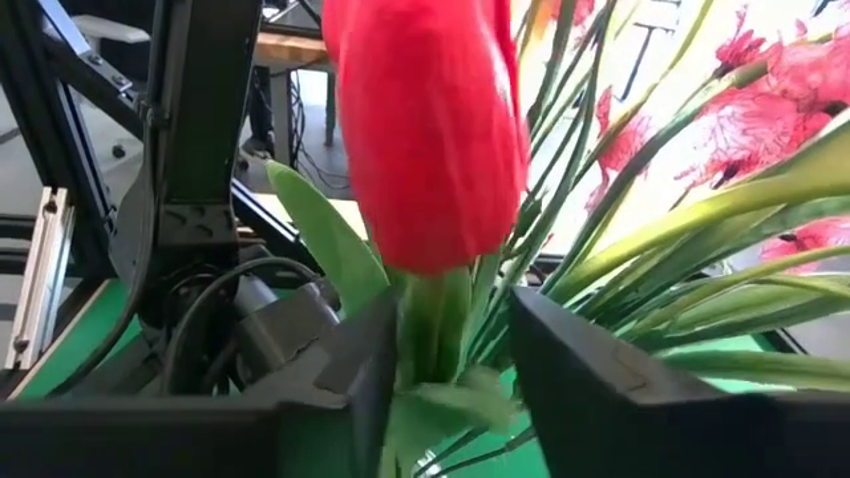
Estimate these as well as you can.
Q1. For alignment with the blossom at column 432, row 125, what lateral step should the arm take in mm?
A1. left 9

